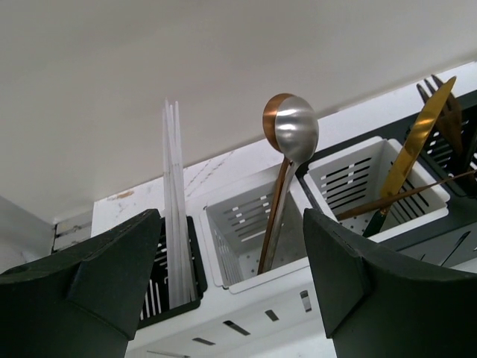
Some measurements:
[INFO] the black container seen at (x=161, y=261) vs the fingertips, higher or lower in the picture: lower
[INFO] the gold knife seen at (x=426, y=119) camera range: 21 cm
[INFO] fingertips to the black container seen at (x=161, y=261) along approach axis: 5 cm
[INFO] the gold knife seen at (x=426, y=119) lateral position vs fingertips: right: 14 cm
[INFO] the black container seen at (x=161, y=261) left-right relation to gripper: left
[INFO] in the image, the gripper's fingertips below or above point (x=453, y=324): above
